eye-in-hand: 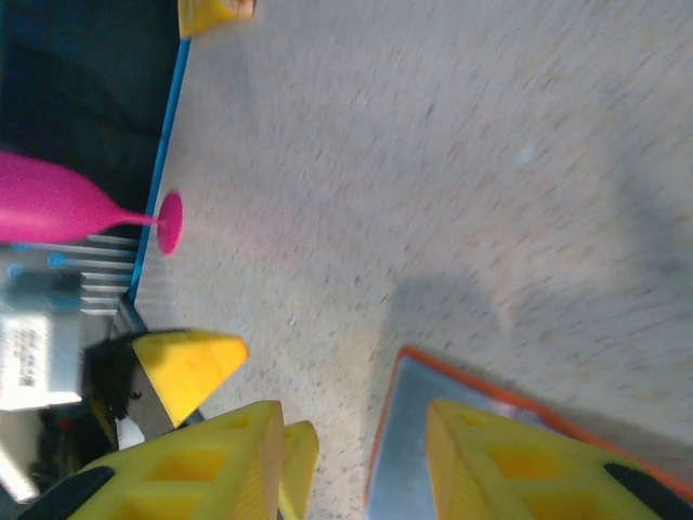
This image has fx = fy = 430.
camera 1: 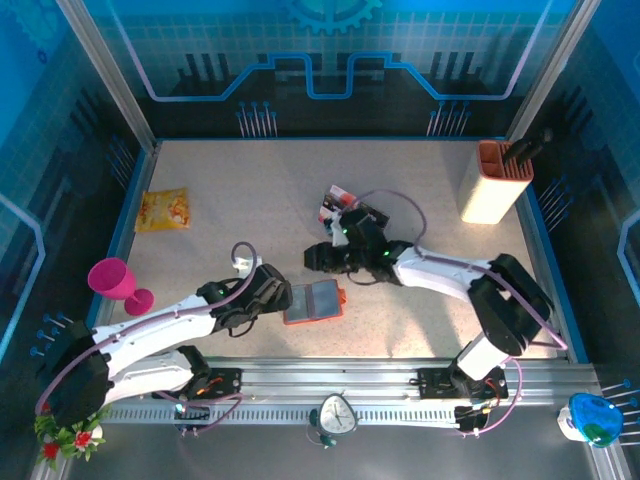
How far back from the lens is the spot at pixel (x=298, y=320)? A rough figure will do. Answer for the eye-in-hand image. approximately 299 mm
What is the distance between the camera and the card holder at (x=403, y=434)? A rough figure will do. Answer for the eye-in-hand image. approximately 214 mm
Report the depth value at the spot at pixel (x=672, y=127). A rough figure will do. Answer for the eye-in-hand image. approximately 149 mm
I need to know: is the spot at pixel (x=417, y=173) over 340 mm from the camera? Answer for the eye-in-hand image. no
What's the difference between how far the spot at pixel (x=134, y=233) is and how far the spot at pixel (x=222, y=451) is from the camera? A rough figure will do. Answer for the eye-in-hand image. approximately 529 mm
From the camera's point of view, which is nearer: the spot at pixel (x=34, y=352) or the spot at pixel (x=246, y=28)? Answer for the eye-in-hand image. the spot at pixel (x=34, y=352)
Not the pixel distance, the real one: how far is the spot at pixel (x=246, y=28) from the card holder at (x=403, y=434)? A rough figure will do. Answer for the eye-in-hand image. approximately 378 mm
